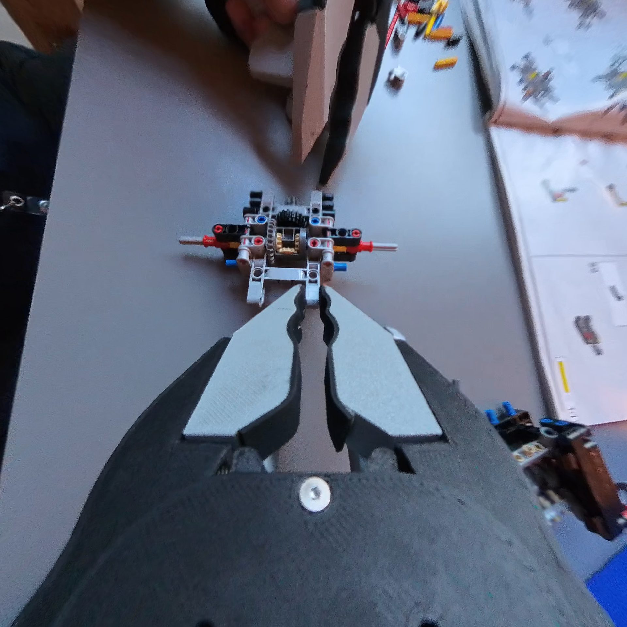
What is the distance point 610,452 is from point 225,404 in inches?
11.46

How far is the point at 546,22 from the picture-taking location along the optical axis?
10.58 inches

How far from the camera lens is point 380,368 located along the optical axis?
0.083 m

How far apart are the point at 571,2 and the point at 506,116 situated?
0.663 ft

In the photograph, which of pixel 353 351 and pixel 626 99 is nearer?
pixel 353 351

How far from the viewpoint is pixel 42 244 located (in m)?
0.158

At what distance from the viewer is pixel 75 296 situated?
15.6 centimetres

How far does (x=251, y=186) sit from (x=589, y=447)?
0.259 m

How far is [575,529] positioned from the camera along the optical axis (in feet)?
0.599

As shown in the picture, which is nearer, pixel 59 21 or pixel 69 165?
pixel 69 165

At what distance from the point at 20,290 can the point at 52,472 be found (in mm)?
145

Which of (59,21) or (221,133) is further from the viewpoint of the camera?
(59,21)

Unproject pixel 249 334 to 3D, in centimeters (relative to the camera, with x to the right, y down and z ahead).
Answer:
(-2.4, 0.8, 9.7)

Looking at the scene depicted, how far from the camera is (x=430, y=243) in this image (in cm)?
20.6

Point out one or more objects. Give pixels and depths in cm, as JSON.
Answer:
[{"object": "toy-brick gearbox assembly", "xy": [288, 242], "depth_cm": 16.0}, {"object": "grey worktop", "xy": [136, 169], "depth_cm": 17.7}]

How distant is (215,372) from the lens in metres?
0.081

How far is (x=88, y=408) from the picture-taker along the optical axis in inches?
5.76

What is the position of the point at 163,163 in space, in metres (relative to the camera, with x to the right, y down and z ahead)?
(-0.103, -0.103, 0.181)
